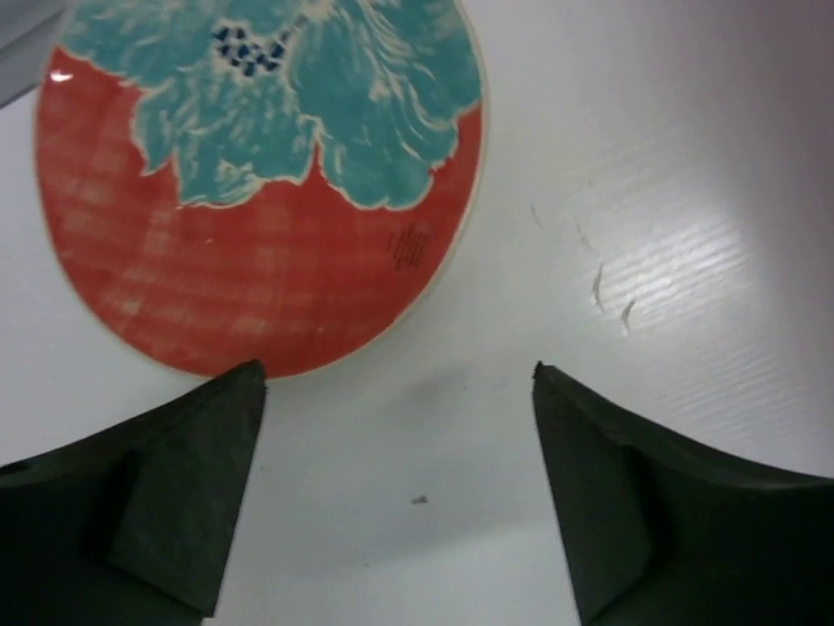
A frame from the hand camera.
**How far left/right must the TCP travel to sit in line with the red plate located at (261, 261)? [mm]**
left: 67 millimeters

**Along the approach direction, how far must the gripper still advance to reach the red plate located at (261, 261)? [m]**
about 0.089 meters

